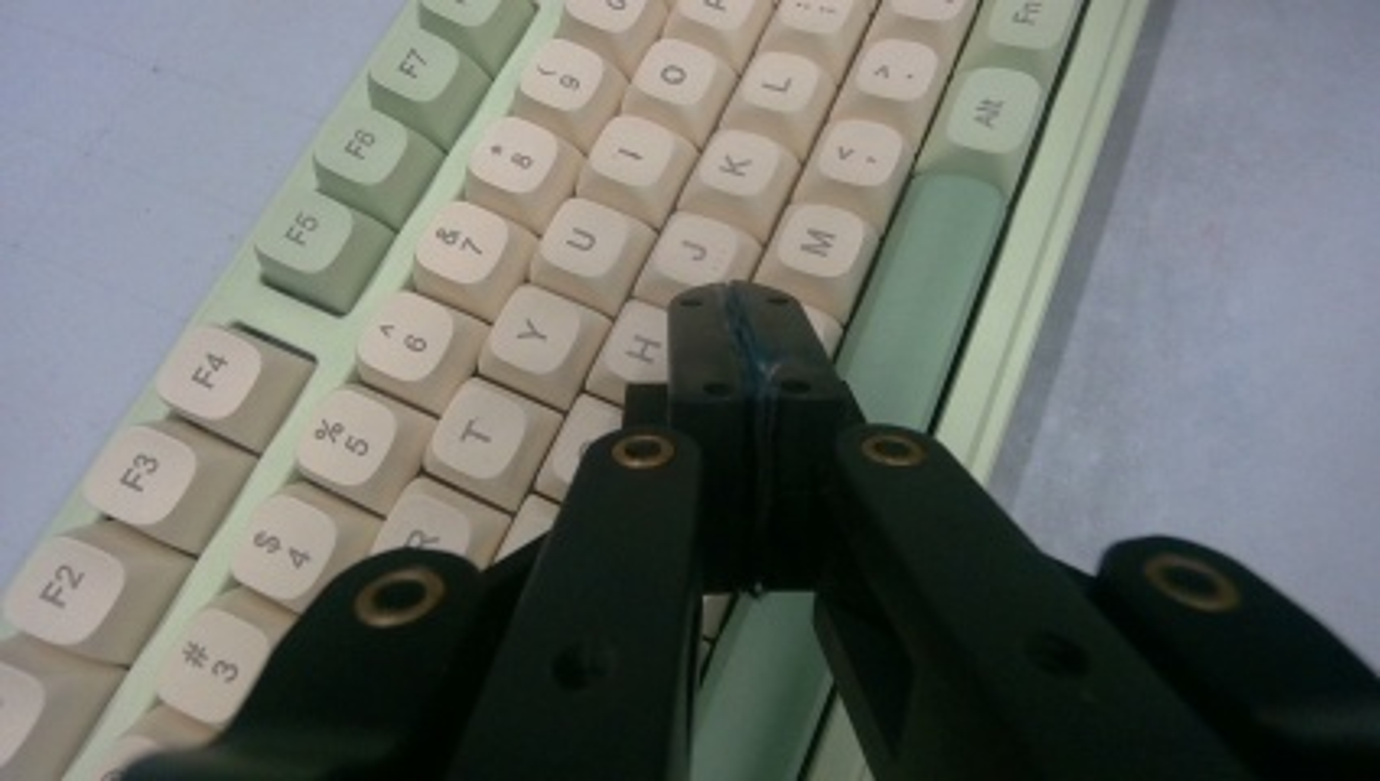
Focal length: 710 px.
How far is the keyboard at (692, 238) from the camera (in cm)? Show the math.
Real size ≈ 18.7 cm
Edges: (109, 442), (1117, 91)
Size in the image = √((1117 - 109)² + (442 - 91)²) = 1067 px
Distance from the camera = focal length · real size / size in the image = 710 · 18.7 / 1067 = 12.4 cm
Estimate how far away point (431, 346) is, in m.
0.117
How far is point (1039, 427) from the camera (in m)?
0.133
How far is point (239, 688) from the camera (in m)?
0.103
